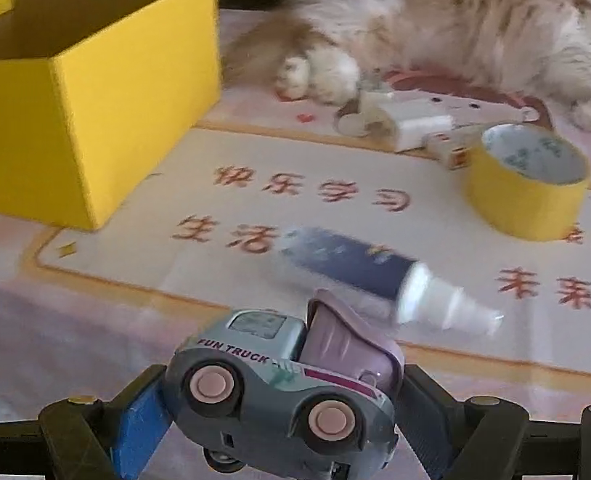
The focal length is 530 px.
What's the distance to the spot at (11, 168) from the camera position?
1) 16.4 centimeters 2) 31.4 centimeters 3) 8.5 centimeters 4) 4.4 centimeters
2

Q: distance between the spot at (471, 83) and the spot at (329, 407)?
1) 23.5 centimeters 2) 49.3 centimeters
2

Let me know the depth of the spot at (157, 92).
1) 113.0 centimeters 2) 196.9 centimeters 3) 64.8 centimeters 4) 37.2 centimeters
4

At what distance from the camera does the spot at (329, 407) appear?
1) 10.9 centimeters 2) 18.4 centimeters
1

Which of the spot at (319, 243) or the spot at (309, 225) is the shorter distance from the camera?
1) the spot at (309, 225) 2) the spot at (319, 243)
2

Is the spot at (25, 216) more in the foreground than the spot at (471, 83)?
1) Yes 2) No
1

